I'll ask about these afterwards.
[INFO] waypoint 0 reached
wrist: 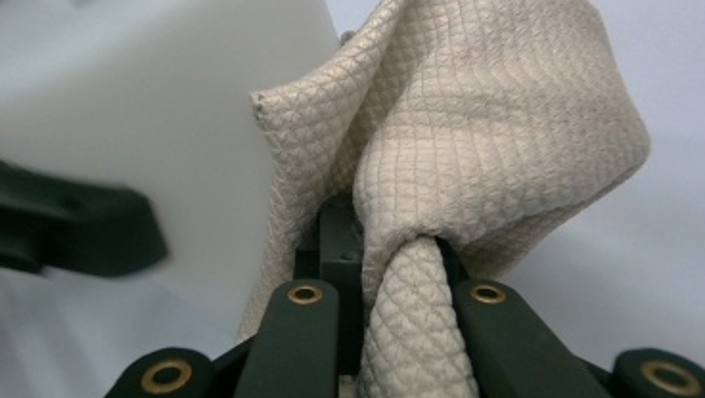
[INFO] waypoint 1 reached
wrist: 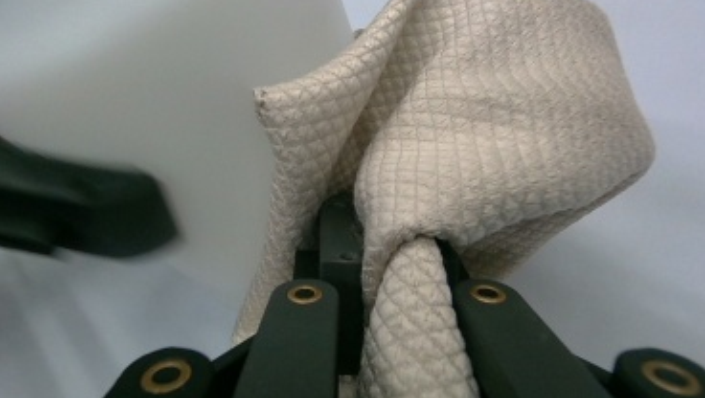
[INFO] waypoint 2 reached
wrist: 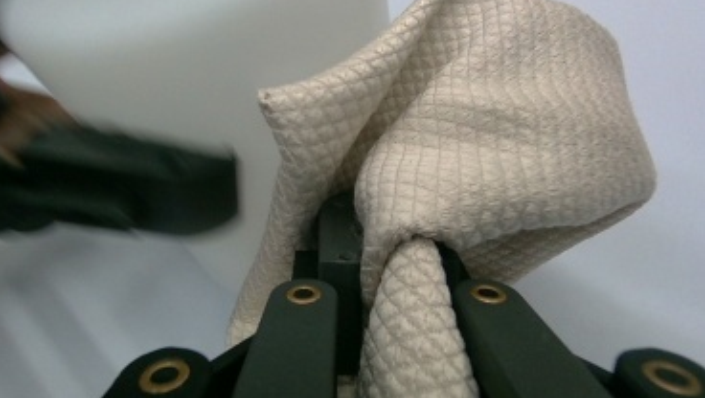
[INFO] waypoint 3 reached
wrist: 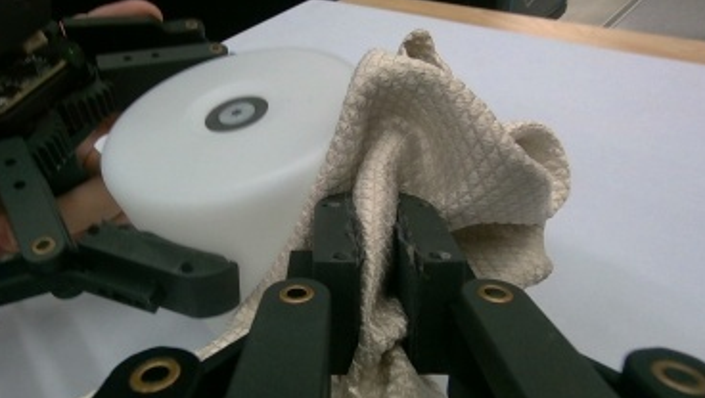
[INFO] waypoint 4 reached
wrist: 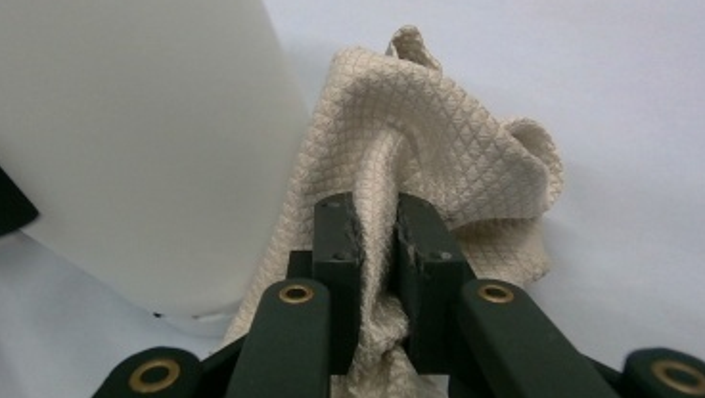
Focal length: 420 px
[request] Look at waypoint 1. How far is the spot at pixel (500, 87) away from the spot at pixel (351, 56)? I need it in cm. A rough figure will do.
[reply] ~3 cm
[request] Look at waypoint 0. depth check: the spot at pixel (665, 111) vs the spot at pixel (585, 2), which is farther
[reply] the spot at pixel (665, 111)
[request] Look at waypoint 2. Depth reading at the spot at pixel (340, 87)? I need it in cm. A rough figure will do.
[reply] ~9 cm
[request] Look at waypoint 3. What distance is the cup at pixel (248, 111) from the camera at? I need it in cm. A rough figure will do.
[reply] ~11 cm
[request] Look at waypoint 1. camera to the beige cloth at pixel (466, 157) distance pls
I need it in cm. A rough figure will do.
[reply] ~9 cm
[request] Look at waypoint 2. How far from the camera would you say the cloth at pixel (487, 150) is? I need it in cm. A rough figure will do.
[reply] ~9 cm
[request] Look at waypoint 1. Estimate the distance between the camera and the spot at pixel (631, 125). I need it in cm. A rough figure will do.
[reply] ~9 cm
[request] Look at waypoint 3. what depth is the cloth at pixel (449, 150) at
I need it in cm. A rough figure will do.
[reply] ~10 cm
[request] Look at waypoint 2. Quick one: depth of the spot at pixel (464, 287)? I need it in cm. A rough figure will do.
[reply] ~8 cm
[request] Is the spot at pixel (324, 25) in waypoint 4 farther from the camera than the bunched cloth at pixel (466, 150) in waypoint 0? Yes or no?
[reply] yes
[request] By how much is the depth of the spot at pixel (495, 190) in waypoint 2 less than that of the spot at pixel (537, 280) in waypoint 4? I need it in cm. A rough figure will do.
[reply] 3 cm
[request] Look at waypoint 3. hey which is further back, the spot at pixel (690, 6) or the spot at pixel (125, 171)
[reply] the spot at pixel (690, 6)
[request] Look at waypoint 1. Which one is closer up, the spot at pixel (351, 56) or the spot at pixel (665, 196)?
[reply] the spot at pixel (351, 56)
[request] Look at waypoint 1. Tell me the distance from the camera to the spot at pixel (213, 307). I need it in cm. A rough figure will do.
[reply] ~18 cm
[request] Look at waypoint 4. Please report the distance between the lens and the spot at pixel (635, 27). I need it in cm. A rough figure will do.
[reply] ~18 cm
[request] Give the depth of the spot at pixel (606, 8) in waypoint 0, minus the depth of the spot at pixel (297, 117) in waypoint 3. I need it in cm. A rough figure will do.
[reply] 10 cm
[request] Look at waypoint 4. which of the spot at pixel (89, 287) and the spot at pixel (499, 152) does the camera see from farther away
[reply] the spot at pixel (89, 287)
